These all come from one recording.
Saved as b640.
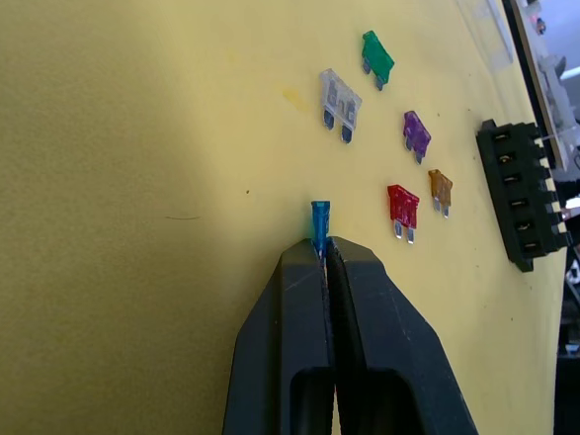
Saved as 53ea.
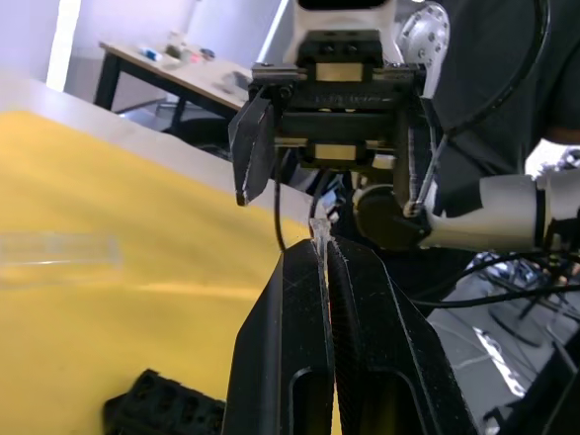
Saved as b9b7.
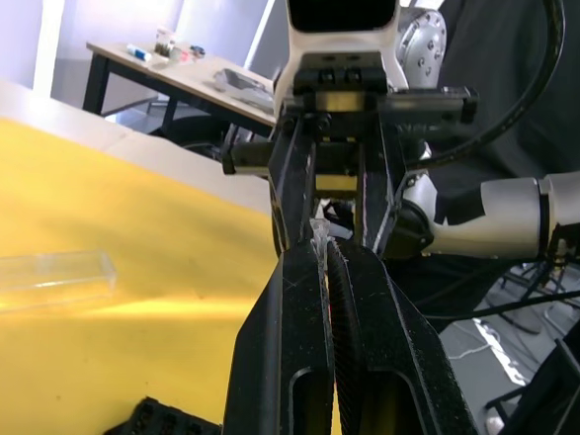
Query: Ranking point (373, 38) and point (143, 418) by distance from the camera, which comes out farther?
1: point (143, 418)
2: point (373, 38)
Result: 1: point (143, 418)
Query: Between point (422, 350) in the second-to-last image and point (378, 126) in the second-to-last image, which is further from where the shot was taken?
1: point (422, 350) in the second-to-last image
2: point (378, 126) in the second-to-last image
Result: 2: point (378, 126) in the second-to-last image
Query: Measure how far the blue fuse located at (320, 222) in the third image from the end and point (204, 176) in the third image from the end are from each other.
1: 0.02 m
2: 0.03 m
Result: 2: 0.03 m
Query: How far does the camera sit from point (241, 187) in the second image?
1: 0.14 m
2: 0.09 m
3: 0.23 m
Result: 1: 0.14 m
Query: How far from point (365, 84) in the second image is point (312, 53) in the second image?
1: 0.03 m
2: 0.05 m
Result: 1: 0.03 m
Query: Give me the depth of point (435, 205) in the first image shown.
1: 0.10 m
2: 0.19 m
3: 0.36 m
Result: 2: 0.19 m
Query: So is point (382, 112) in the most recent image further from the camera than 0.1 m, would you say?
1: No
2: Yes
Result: 2: Yes
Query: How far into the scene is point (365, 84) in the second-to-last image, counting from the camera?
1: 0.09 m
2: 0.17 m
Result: 2: 0.17 m
